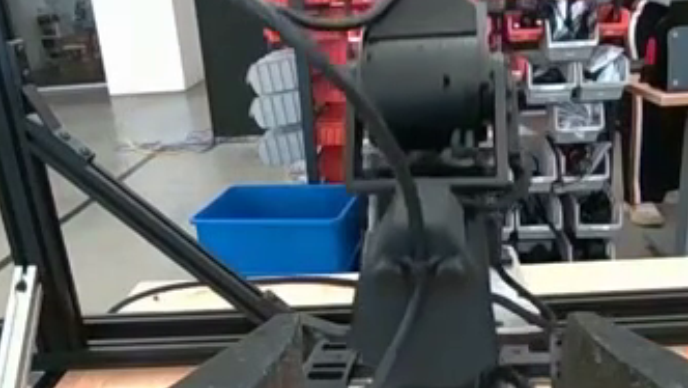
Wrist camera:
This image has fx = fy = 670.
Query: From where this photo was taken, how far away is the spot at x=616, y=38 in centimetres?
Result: 203.6 cm
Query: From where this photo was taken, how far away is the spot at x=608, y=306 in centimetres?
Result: 61.8 cm
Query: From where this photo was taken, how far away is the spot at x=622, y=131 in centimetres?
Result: 216.3 cm
